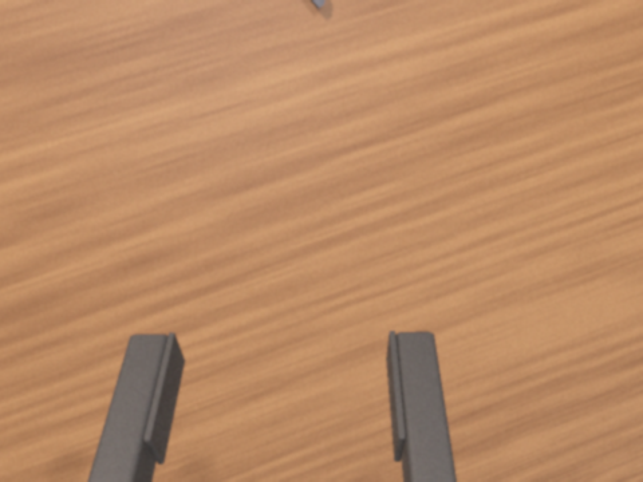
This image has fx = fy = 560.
I want to know the distance between the gripper fingertips and the surface at (86, 87). [inches] Digits only.
5.0
Identify the one nearer the gripper fingertips: the surface at (177, 462) or the surface at (43, 263).
surface at (43, 263)
